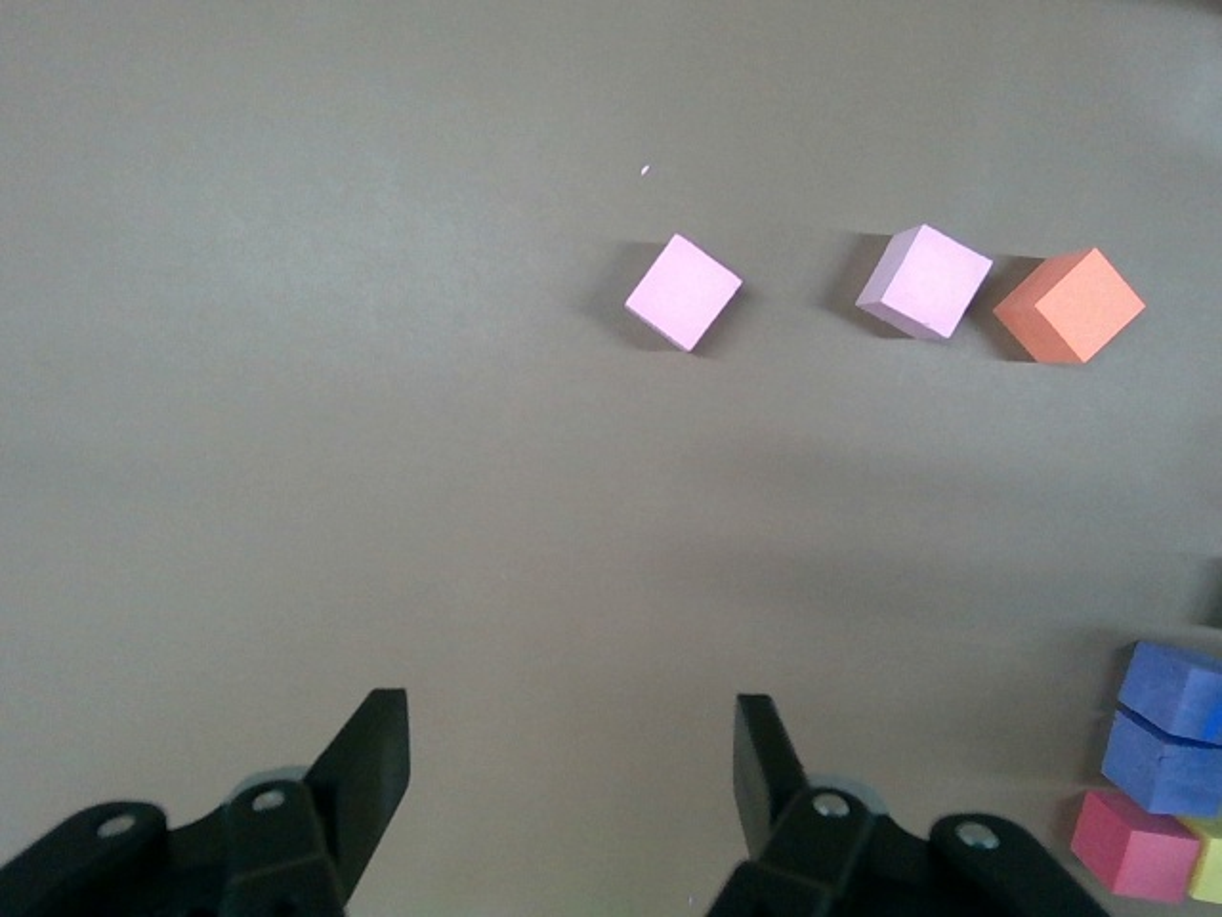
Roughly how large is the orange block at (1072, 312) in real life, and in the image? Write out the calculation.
Real span ≈ 8.1 cm
Edges: (1034, 270), (1103, 346)
Apparent span = √((1103 − 1034)² + (346 − 270)²) = 103 px
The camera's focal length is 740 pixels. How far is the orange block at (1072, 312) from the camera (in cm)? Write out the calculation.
Distance from the camera = focal length × real span / apparent span = 740 × 8.1 / 103 = 58.2 cm
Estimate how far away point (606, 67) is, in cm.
57.1
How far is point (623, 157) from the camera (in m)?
0.581
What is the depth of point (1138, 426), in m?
0.620
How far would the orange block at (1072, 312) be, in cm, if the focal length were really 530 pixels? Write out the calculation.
Distance from the camera = focal length × real span / apparent span = 530 × 8.1 / 103 = 41.7 cm
